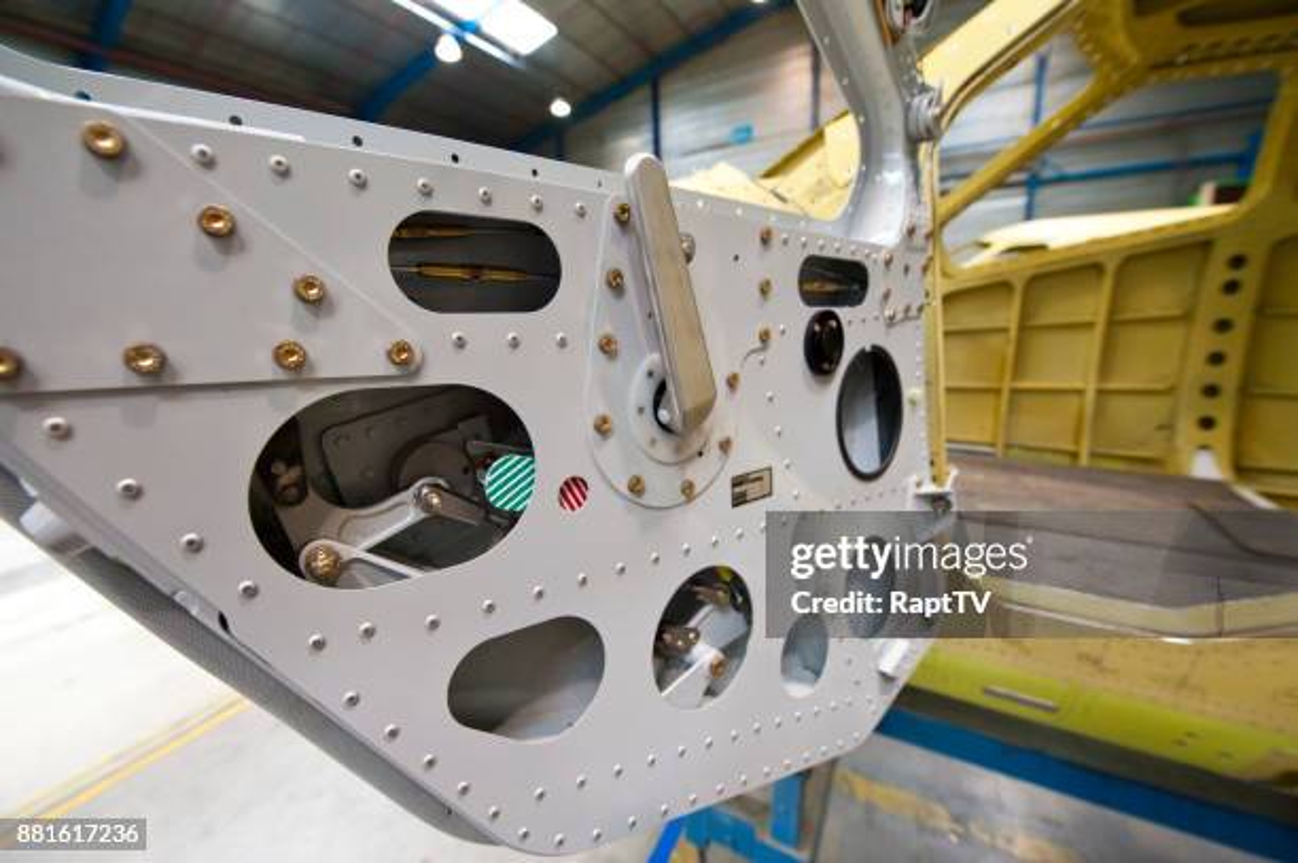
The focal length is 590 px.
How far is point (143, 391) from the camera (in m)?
0.266
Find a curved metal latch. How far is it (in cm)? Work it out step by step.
Pixel: (671, 297)
Endpoints: (643, 153), (696, 427)
Size in the image = √((696 − 643)² + (427 − 153)²) = 279 px
True size ≈ 16.0 cm
Distance from the camera = focal length × true size ÷ size in the image = 590 × 16.0 ÷ 279 = 33.8 cm
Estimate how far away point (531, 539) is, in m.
0.330
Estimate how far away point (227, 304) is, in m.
0.272
